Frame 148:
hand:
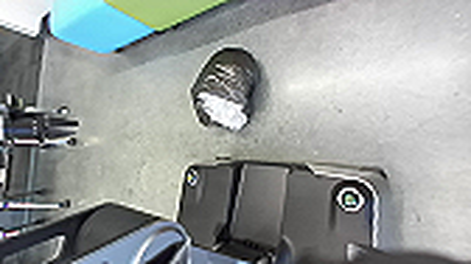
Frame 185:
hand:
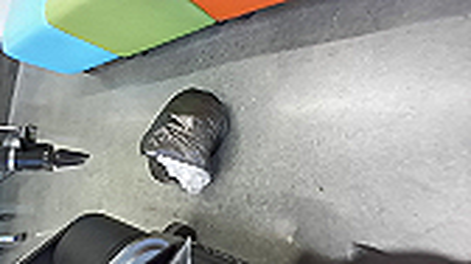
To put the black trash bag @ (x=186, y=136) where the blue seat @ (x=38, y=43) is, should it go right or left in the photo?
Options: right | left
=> left
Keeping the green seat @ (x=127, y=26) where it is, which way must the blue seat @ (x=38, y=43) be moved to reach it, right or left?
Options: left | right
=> right
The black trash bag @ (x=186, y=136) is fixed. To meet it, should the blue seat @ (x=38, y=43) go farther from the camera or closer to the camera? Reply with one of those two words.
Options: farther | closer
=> closer
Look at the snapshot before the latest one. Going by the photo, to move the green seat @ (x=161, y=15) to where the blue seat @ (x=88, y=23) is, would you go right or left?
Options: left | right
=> left
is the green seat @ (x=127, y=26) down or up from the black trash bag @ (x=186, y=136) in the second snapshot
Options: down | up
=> up
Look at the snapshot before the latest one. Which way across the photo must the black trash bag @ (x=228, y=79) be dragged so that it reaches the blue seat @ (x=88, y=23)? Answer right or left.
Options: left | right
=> left
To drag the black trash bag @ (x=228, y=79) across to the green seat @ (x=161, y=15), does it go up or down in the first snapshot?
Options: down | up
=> up
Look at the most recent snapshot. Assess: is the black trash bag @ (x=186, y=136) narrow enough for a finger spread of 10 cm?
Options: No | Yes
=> No
